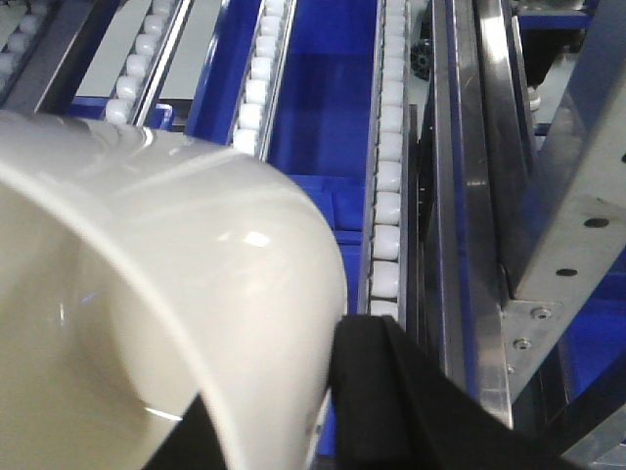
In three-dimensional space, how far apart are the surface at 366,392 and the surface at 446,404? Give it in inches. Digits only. 0.5
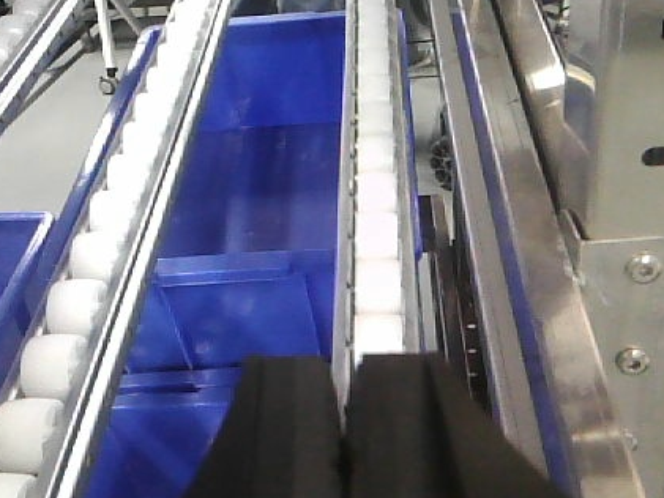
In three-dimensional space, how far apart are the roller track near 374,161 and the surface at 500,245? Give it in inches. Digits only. 3.6
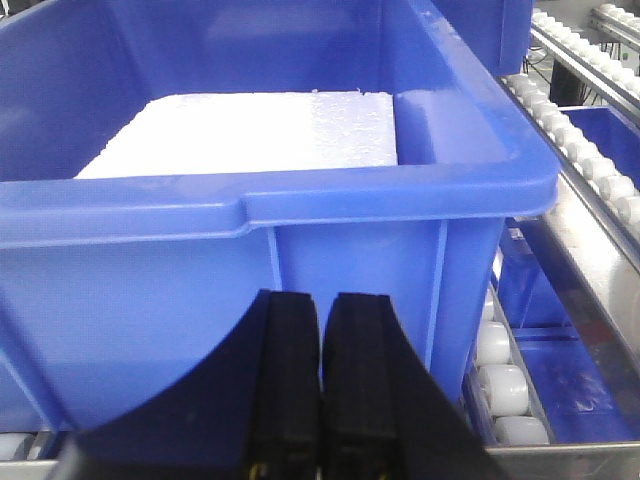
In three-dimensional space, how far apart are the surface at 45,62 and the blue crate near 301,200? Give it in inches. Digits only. 13.8
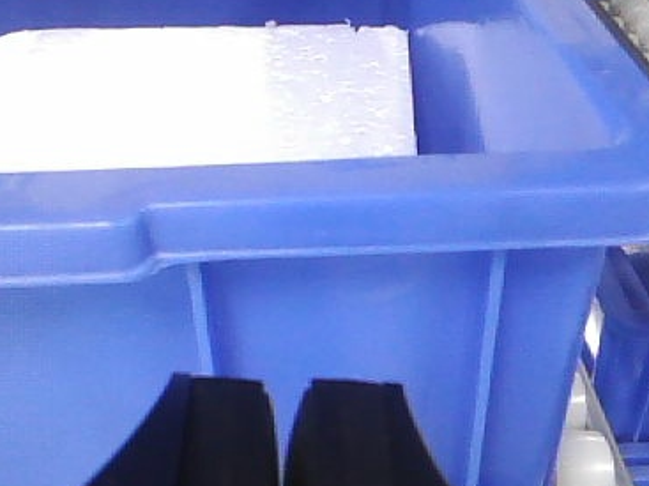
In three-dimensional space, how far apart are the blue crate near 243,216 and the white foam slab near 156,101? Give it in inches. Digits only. 10.9
